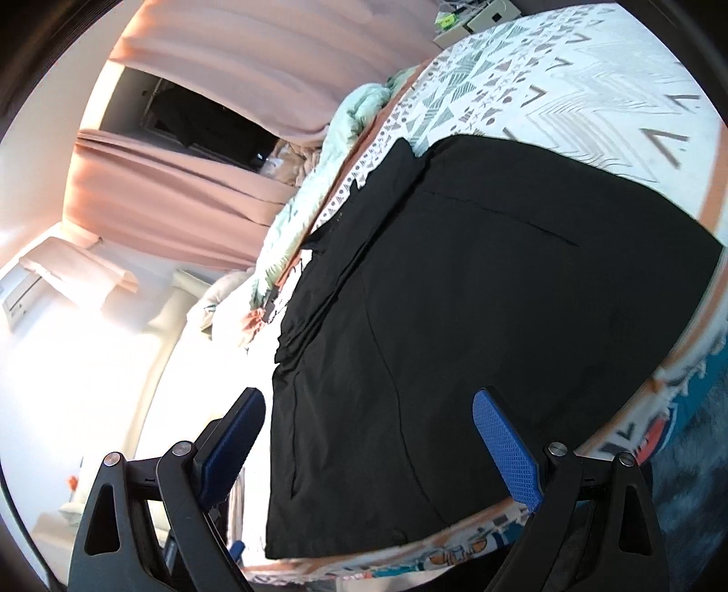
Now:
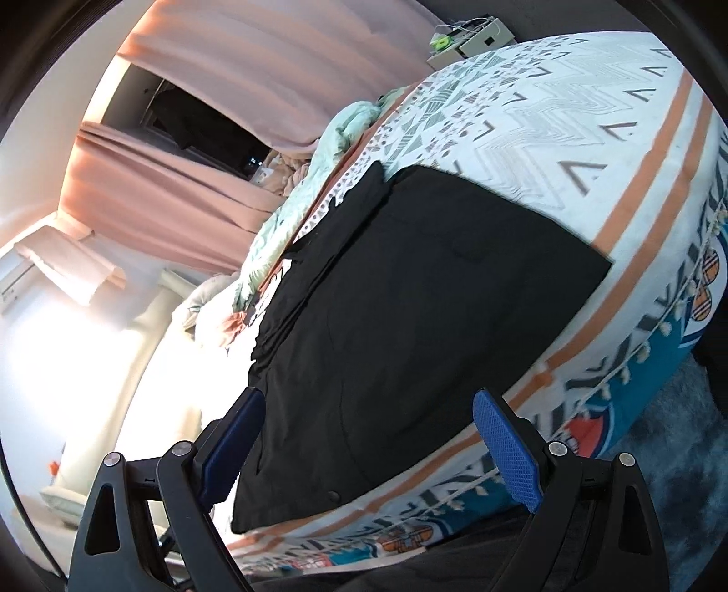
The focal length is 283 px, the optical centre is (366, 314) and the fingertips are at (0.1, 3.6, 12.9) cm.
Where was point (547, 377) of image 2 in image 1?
[657, 382]
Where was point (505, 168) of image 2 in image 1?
[574, 134]
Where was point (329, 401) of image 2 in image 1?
[381, 422]
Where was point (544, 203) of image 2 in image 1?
[636, 175]
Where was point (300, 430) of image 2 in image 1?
[344, 453]
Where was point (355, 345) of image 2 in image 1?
[410, 351]
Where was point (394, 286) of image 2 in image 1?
[456, 276]
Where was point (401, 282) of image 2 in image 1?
[465, 270]
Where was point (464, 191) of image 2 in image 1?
[529, 159]
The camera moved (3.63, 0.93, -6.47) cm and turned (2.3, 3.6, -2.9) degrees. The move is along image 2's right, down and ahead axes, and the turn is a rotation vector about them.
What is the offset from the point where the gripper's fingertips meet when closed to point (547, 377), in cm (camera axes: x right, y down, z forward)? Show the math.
Same point in image 1: (657, 382)
Lens distortion: too large to triangulate
Depth by eye ≈ 16.1 cm
Right of the camera ≈ 12.4 cm
Down from the camera ≈ 4.3 cm
Offset = (right, down, depth) − fingertips = (12.4, 4.3, 16.1) − (0.1, 3.6, 12.9) = (12.3, 0.7, 3.2) cm
Between the fingers? no
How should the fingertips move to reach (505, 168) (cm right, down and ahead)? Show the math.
Same point in image 1: (574, 134)
Lens distortion: too large to triangulate
Depth by eye ≈ 23.6 cm
Right of the camera ≈ 14.4 cm
Down from the camera ≈ -15.1 cm
Offset = (right, down, depth) − fingertips = (14.4, -15.1, 23.6) − (0.1, 3.6, 12.9) = (14.3, -18.7, 10.7) cm
Between the fingers? no
